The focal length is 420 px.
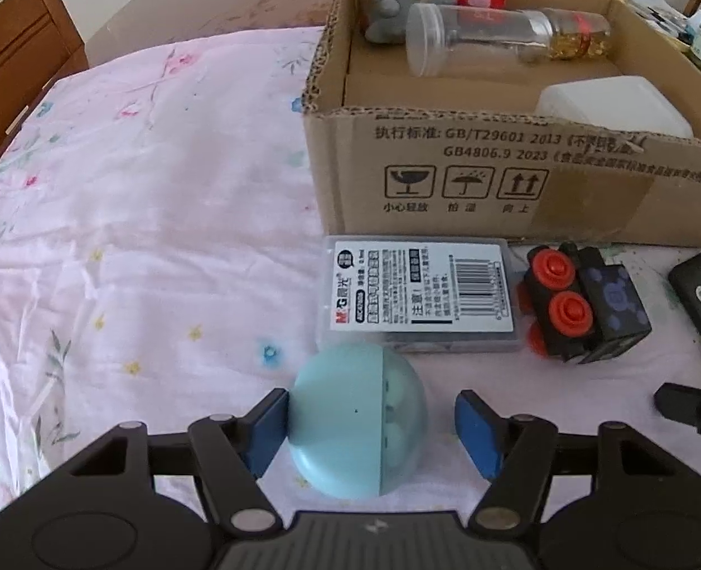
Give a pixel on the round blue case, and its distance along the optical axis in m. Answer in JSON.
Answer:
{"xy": [358, 421], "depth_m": 0.129}

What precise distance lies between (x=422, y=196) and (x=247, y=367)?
0.331 feet

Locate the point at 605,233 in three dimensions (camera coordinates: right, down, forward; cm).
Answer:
(12.8, -2.7, 18.0)

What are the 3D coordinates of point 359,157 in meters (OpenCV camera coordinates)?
(0.003, -0.047, 0.149)

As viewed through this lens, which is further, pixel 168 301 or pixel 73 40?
pixel 73 40

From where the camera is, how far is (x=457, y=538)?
0.053 meters

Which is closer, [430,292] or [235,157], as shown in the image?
[430,292]

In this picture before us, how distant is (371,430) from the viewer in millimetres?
127

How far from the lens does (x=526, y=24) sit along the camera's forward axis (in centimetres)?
22.6

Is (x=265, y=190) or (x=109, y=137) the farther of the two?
(x=109, y=137)

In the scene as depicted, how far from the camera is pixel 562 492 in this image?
0.131 meters

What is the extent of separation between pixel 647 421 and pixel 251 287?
0.192 metres

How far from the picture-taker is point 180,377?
0.164 m

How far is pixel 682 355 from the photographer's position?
6.21 inches

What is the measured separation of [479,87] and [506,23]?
0.052m

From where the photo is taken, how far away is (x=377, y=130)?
138mm

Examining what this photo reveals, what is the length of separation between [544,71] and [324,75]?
0.685 feet

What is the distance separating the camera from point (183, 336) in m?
0.174
